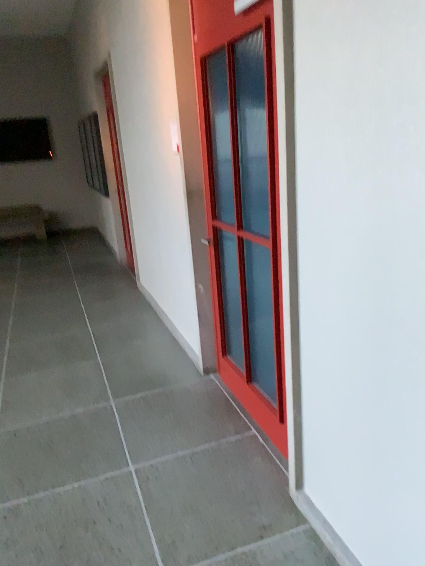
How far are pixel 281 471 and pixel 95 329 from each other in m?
2.35

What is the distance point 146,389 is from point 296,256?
170cm

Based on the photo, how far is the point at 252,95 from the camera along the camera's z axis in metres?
3.49

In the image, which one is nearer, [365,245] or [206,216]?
[365,245]

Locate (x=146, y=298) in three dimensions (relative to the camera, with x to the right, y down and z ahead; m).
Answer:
(-0.67, 0.22, 4.77)

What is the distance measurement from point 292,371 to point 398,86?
1164mm

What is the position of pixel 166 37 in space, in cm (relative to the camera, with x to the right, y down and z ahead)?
(-28, -149, 291)

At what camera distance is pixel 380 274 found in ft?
4.33

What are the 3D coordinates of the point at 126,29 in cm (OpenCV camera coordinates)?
(-70, -205, 387)

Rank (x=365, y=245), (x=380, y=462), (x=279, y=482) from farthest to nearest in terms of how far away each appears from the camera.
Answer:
(x=279, y=482)
(x=380, y=462)
(x=365, y=245)

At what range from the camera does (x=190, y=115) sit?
2711 mm

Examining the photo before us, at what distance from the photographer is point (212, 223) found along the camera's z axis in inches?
111

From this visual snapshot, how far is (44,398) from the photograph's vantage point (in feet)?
9.96

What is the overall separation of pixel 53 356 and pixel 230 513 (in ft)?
6.87

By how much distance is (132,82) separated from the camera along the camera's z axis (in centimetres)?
393

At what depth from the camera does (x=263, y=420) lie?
2.26m

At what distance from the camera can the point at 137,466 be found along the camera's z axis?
235 cm

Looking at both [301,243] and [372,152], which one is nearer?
[372,152]

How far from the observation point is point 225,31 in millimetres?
2164

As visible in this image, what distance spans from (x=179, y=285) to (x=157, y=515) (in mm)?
1675

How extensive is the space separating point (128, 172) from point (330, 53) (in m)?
3.74

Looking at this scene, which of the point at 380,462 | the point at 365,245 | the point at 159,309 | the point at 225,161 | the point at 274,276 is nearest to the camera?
the point at 365,245
